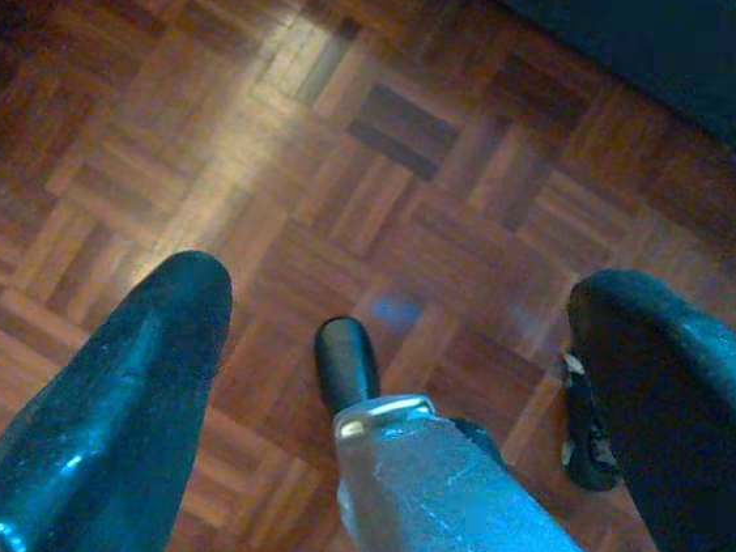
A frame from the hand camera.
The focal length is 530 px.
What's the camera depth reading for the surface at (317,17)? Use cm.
64.7
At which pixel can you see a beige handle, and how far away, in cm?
no beige handle in view
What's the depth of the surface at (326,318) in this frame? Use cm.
65.9
